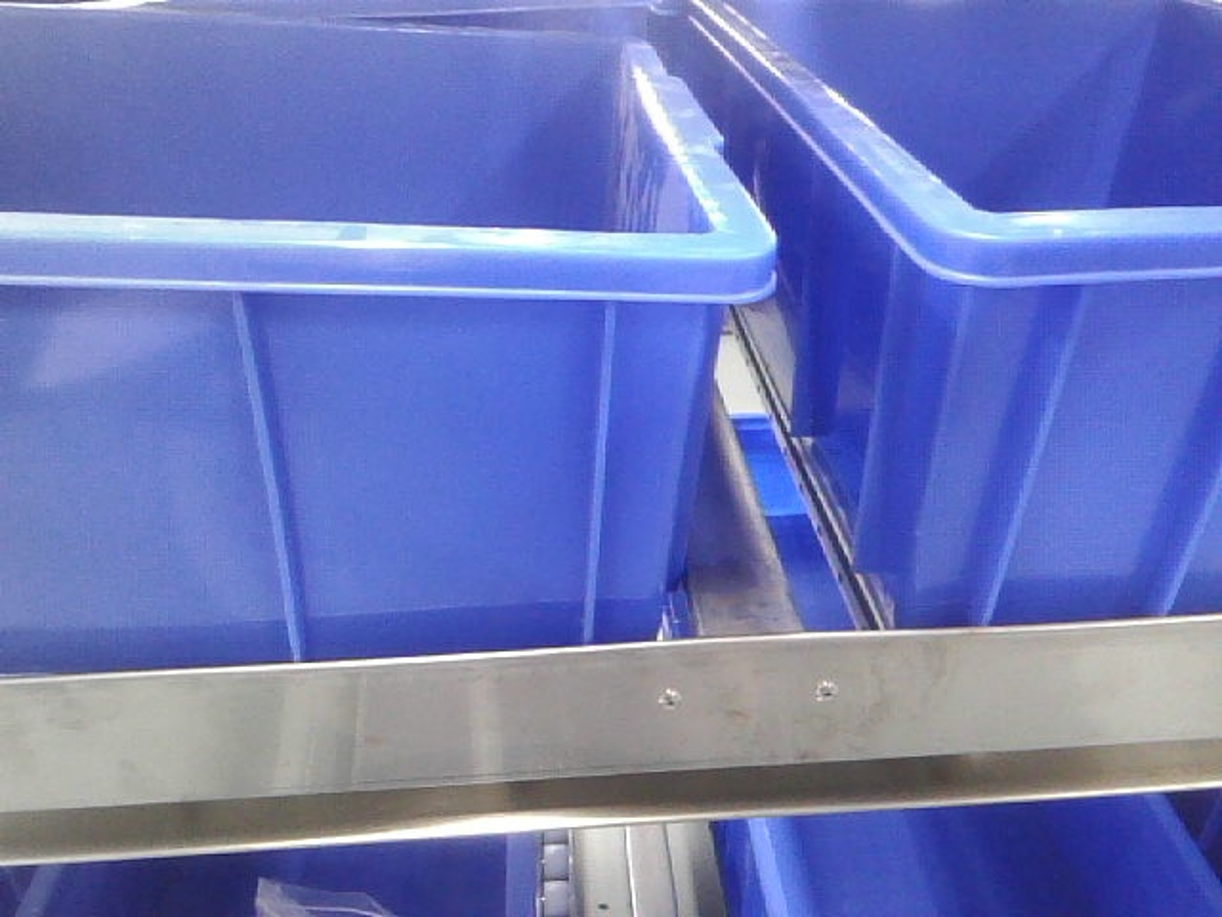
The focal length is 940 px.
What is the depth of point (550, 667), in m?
0.329
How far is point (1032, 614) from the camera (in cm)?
35.2
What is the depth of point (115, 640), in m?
0.325
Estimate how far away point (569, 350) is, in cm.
28.0
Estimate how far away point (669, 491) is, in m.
0.311
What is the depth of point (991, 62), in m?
0.683
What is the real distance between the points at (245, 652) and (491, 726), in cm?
9.2
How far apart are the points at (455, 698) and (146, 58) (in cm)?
41.8
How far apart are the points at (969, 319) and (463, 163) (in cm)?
37.1
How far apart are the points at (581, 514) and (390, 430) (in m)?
0.069
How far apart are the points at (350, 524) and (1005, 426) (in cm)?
21.5
